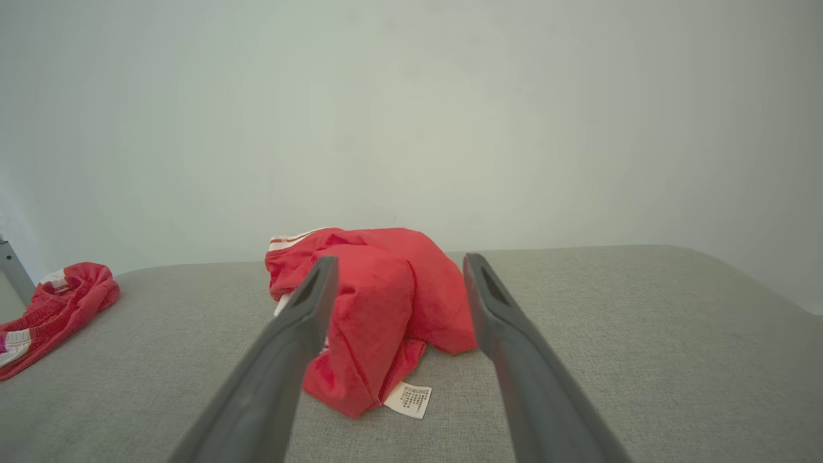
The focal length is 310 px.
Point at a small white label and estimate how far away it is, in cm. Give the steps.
Location: (407, 400)
Edge pixels: (390, 393), (427, 404)
Apparent size = sqrt((427 - 390)**2 + (404 - 393)**2) = 39 px
Actual size ~ 3.0 cm
Depth = focal length * actual size / apparent size = 310 * 3.0 / 39 = 23.8 cm
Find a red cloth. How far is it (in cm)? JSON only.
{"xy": [401, 304], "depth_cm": 22.8}
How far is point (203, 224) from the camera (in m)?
0.76
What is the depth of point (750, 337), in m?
0.27
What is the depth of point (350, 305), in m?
0.19
